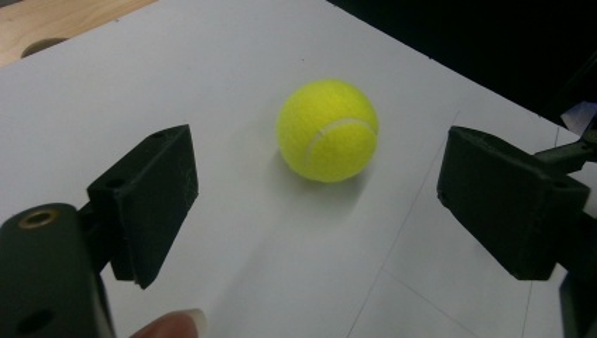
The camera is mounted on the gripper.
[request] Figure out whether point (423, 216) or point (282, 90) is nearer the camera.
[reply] point (423, 216)
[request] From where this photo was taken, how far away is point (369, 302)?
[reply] 180 mm
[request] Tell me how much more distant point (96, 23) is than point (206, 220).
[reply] 112 mm
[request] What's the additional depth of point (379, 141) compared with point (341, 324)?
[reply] 84 mm
